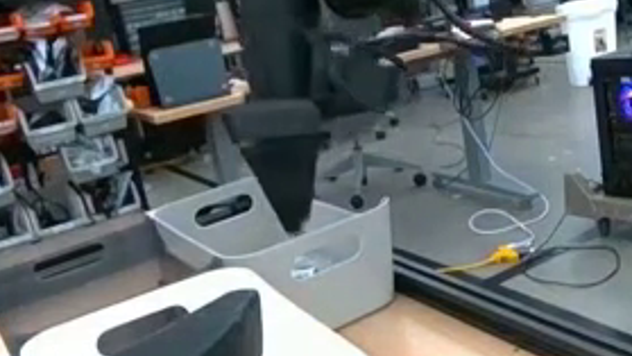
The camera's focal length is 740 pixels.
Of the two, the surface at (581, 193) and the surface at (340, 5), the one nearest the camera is the surface at (340, 5).
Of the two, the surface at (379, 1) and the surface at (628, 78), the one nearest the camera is the surface at (379, 1).
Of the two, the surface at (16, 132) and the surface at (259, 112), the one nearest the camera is the surface at (259, 112).
